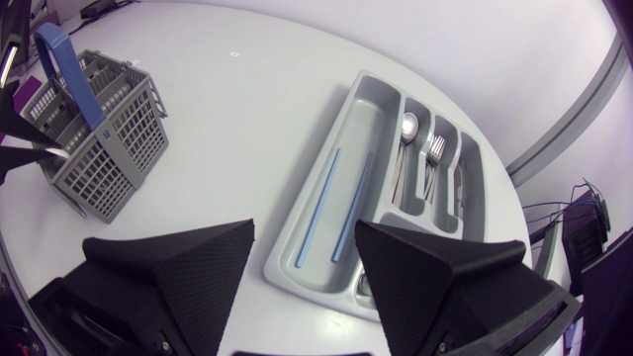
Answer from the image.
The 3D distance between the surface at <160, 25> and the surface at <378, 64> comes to sixty-two centimetres.
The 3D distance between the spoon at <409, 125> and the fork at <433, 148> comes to six centimetres.
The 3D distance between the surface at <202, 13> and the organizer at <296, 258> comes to seventy centimetres.
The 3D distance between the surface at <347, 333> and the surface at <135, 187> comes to thirty centimetres.
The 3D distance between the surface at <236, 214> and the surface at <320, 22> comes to fifty-eight centimetres.
